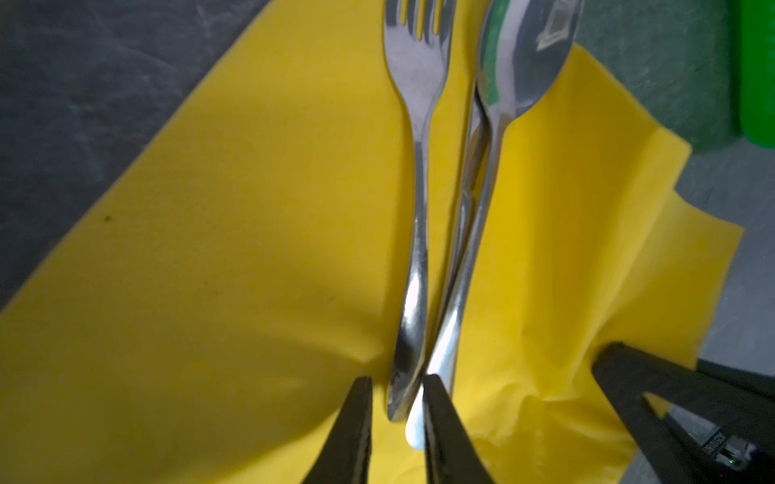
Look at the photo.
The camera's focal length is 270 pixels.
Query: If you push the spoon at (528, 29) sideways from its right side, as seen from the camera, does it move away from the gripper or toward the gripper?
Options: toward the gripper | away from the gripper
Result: toward the gripper
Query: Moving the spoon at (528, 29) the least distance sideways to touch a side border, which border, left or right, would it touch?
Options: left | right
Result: right
